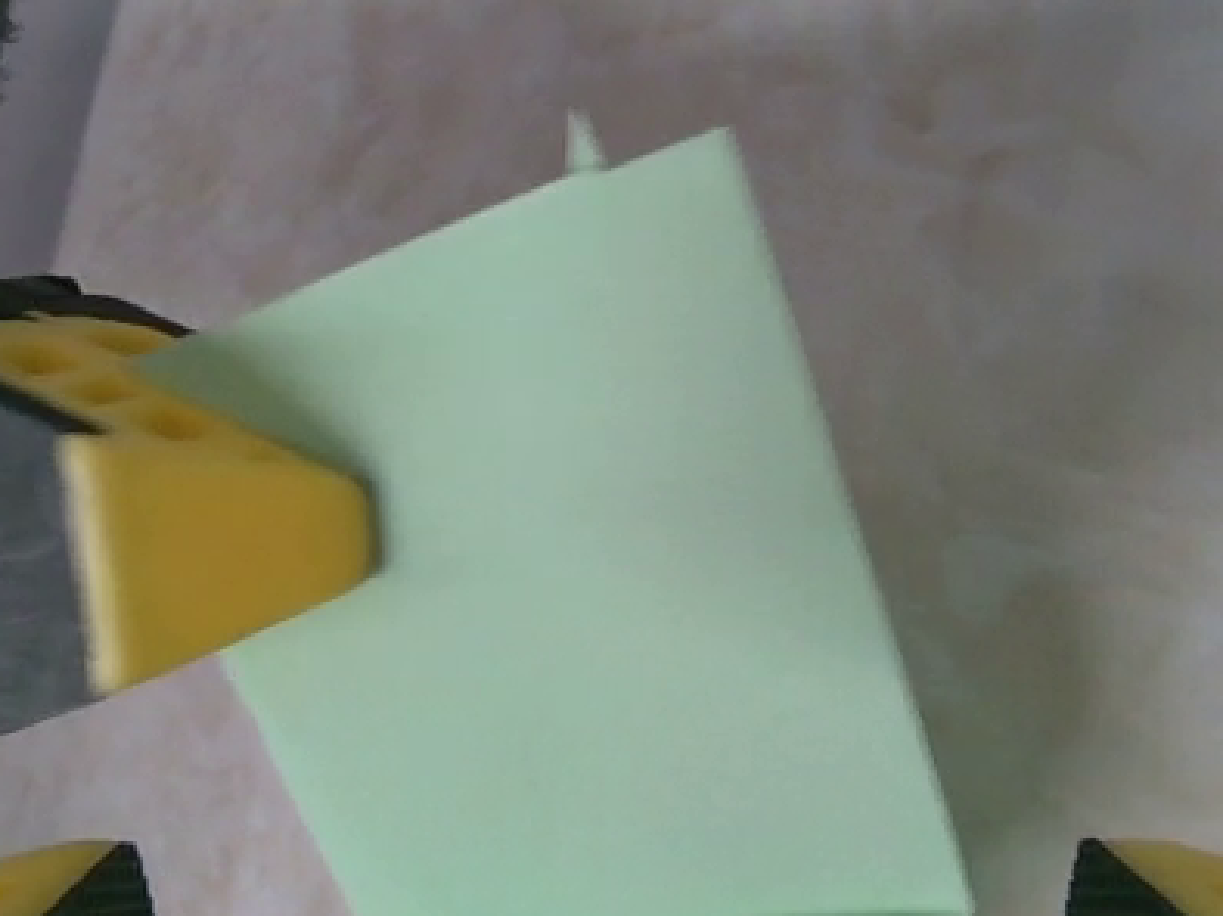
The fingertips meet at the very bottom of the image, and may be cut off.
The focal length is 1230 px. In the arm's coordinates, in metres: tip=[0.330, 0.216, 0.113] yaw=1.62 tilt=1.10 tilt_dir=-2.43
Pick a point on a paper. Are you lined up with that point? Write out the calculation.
Paper: pixel (600, 756)
Where the gripper would land if lowered vertically: (1220, 878)
Offset right in the image ≈ -0.052 m
Offset up in the image ≈ 0.017 m
Image right, in the arm's axes = (cos(yaw), sin(yaw)) = (cos(1.62), sin(1.62)) = (-0.049, 0.999)
Image up, in the arm's axes = (-sin(yaw), cos(yaw)) = (-0.999, -0.049)
Move = offset right × image right + offset up × image up = -0.052 × (-0.049, 0.999) + 0.017 × (-0.999, -0.049) = (-0.014, -0.053) m
Target = tip + move = (0.330, 0.216) + (-0.014, -0.053) = (0.316, 0.163) m
Length of the move = √((-0.014)² + (-0.053)²) = 0.055 m
Lined up (within 0.02 m)? 0.055 ≥ 0.02, so no
